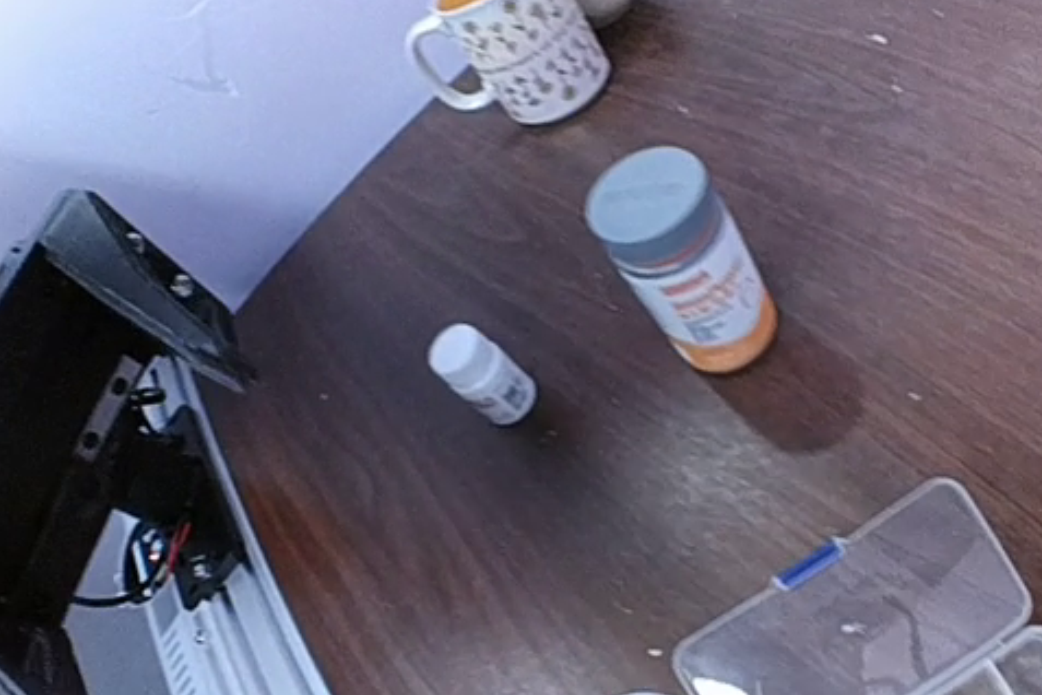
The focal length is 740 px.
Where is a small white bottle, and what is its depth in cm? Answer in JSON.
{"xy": [468, 361], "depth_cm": 36.4}
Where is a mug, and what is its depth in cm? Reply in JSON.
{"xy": [529, 44], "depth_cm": 46.2}
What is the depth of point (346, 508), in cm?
43.3
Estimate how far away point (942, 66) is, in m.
0.400
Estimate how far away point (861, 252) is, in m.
0.364
